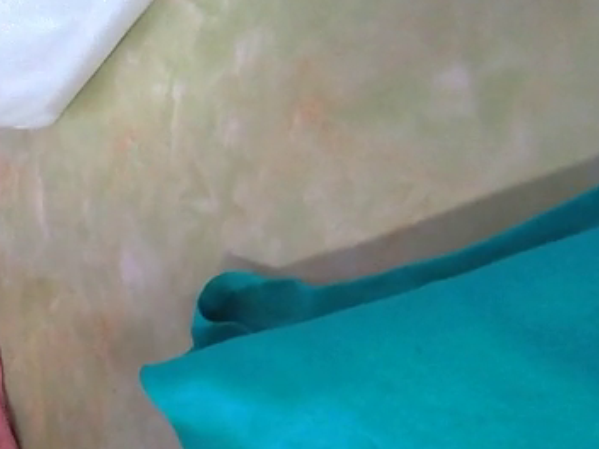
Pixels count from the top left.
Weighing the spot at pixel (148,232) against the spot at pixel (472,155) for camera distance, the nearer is the spot at pixel (472,155).
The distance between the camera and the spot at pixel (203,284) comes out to 25.4 centimeters.
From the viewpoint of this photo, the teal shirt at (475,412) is 15.5 centimeters away.
